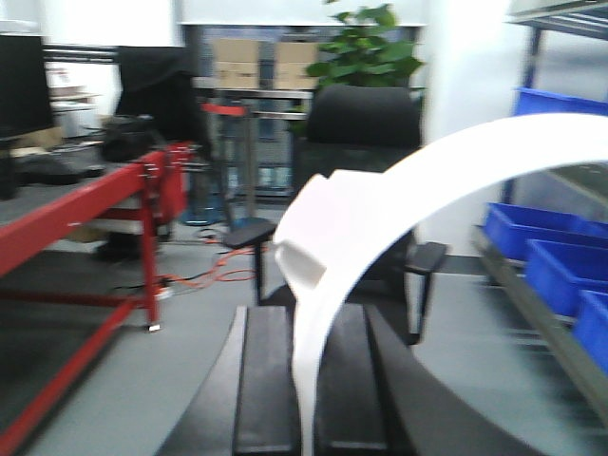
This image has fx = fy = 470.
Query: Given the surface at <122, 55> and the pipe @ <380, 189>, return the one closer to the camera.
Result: pipe @ <380, 189>
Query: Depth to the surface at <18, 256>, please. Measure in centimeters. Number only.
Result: 115.9
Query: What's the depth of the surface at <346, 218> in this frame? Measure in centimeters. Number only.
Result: 10.8
